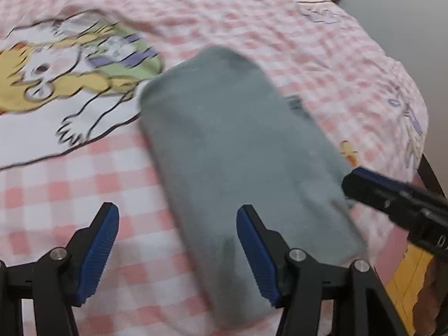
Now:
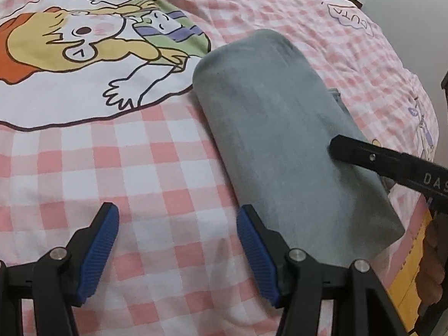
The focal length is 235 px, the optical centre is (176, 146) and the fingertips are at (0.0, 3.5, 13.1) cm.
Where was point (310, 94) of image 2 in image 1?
[263, 106]
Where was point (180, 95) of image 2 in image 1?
[126, 124]
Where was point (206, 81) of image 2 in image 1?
[148, 109]
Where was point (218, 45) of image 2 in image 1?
[171, 65]
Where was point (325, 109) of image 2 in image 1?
[280, 120]
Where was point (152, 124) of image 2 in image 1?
[98, 157]
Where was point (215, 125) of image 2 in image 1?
[159, 151]
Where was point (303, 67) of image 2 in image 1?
[256, 78]
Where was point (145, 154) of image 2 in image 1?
[91, 186]
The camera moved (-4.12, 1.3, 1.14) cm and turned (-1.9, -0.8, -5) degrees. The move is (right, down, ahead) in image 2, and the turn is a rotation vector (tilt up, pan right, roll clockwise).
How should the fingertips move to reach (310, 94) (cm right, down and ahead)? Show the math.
Same point in image 1: (263, 106)
Lens distortion: too large to triangulate
Depth by eye ≈ 17.8 cm
Right of the camera ≈ 11.8 cm
Down from the camera ≈ -4.6 cm
Offset = (right, down, depth) − fingertips = (11.8, -4.6, 17.8) − (0.0, 3.5, 13.1) = (11.8, -8.1, 4.7) cm
Would closing now pinch that exact spot? no
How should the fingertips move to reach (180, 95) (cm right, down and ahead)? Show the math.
Same point in image 1: (126, 124)
Lens distortion: small
With the camera's turn undone = (126, 124) rotated by (1.9, 0.8, 5) degrees = (132, 112)
Disparity in x = 132 − 180 = -48 px
Pixels from centre = 132 − 176 = -44 px
Depth = (focal length × move right − pixels from centre × move ahead) ÷ disparity = (235 × (-4.12) − (-44) × 1.14) ÷ (-48) = (-968.2 − (-50.16)) ÷ (-48) = -918.04 ÷ (-48) = 19.1 cm
Right of the camera ≈ 0.3 cm
Down from the camera ≈ -4.3 cm
Offset = (right, down, depth) − fingertips = (0.3, -4.3, 19.1) − (0.0, 3.5, 13.1) = (0.3, -7.8, 6.0) cm
Would closing now pinch that exact spot? no
